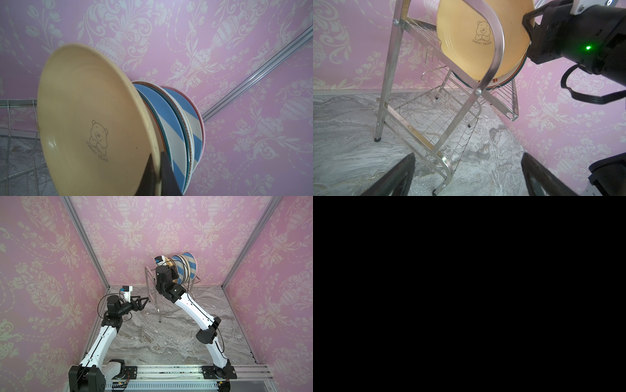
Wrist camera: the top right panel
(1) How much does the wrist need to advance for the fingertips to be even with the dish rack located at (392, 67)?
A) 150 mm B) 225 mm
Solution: A
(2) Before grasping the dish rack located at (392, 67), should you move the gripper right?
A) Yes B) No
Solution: B
